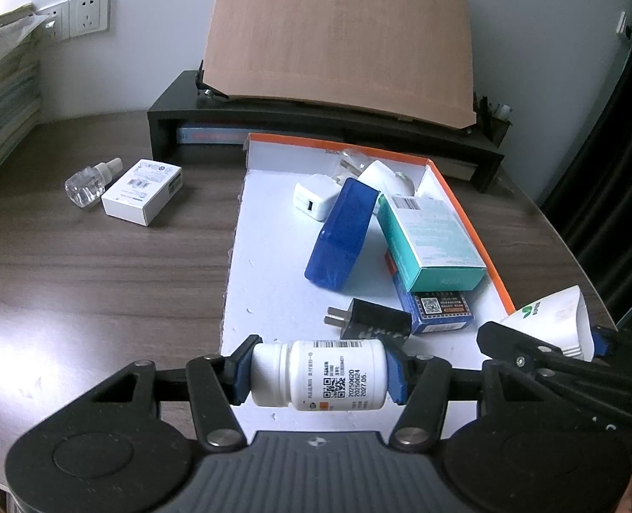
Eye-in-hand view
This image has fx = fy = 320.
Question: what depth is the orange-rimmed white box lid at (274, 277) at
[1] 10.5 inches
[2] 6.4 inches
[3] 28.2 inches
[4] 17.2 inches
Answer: 1

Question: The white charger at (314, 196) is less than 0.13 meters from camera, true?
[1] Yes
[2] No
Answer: 2

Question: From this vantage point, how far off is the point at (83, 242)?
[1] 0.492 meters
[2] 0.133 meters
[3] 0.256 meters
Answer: 3

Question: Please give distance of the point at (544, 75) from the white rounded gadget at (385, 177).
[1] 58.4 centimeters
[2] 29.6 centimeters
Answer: 1

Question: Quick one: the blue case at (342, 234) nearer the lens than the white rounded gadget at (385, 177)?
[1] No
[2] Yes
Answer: 2

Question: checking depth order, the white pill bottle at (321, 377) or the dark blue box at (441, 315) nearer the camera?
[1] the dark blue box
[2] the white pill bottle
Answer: 2

